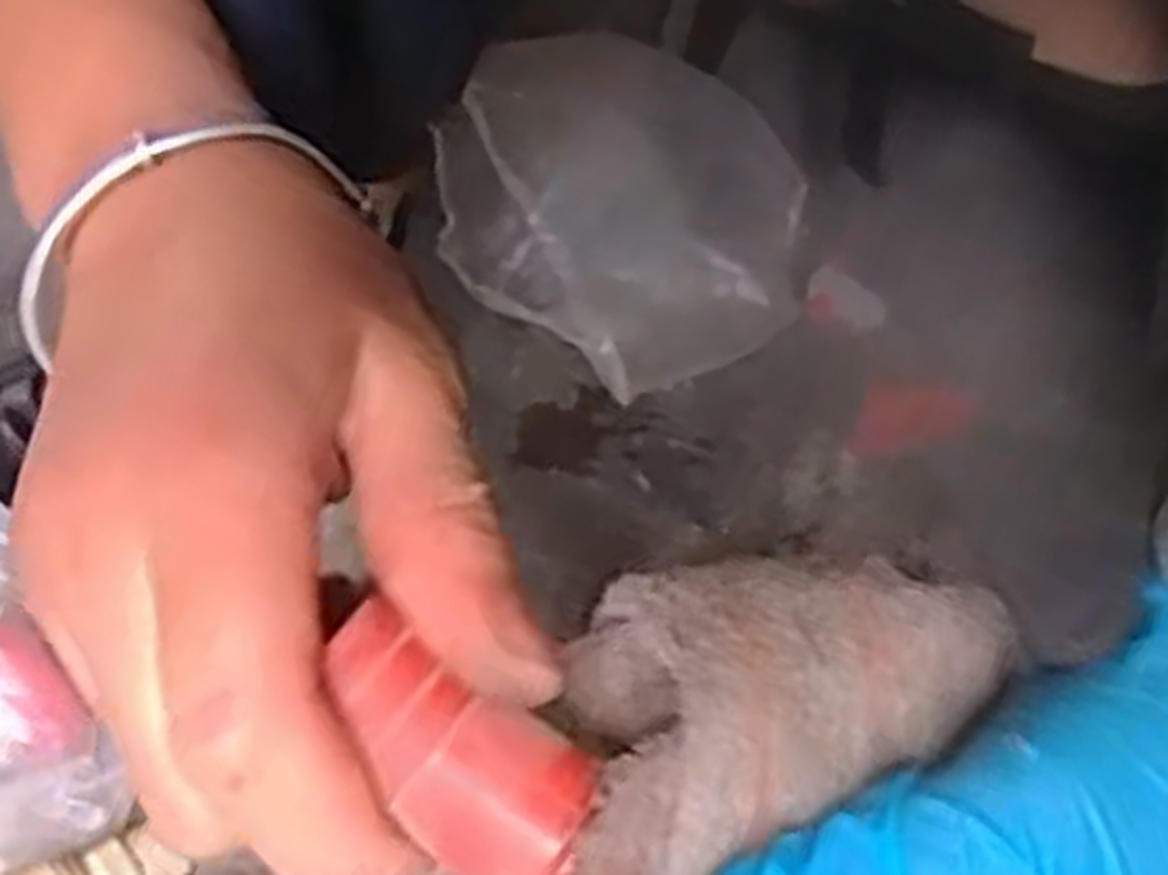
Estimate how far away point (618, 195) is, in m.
0.588
